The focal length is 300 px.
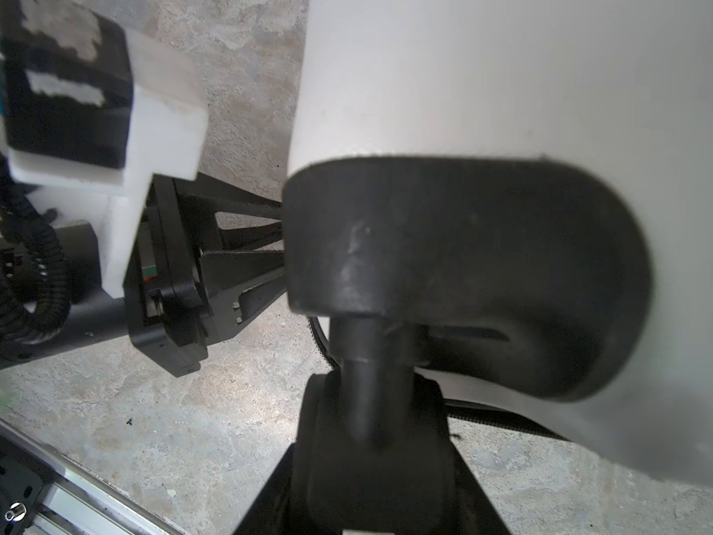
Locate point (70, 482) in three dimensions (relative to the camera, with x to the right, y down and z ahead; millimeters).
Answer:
(-277, 194, 282)

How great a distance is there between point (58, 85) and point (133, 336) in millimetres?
81

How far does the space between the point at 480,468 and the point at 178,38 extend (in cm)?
48.6

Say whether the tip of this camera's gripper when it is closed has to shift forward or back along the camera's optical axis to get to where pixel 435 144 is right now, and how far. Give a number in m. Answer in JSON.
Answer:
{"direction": "back", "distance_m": 0.035}

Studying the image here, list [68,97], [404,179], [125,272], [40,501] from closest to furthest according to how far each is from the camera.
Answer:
[404,179] < [68,97] < [125,272] < [40,501]

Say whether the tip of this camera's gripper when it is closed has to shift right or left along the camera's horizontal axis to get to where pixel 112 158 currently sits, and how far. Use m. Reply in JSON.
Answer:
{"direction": "left", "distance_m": 0.070}

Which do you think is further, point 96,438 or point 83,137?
point 96,438

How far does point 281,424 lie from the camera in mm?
274

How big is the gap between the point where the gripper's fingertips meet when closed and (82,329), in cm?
12.4

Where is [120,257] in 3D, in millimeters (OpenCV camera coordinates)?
(-89, -3, 115)

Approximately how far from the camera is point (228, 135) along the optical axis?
12.08 inches

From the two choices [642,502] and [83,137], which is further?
[642,502]

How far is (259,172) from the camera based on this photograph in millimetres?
301

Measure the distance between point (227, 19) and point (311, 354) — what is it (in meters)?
0.32

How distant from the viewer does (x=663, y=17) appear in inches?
2.02

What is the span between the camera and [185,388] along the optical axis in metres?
0.28

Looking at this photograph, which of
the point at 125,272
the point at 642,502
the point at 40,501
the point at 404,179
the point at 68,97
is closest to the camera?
the point at 404,179

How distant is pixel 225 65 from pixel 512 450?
1.442 feet

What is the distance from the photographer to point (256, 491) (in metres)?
0.27

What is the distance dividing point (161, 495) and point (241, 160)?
310 mm

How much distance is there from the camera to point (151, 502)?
0.28 metres

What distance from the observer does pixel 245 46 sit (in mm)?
315

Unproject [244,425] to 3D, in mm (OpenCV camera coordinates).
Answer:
(-105, 140, 276)

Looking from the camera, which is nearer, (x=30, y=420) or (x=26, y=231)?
(x=26, y=231)

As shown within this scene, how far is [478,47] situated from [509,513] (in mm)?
332

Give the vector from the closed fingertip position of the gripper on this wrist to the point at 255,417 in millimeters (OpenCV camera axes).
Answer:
(-96, 75, 186)

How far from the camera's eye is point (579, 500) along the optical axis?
0.815 ft
